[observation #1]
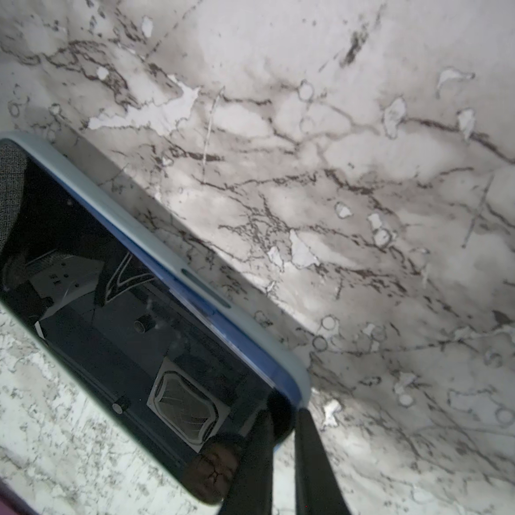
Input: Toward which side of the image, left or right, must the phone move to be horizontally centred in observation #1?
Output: right
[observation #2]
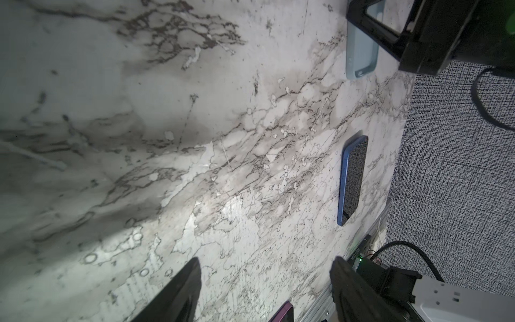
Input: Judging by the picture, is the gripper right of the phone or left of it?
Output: left
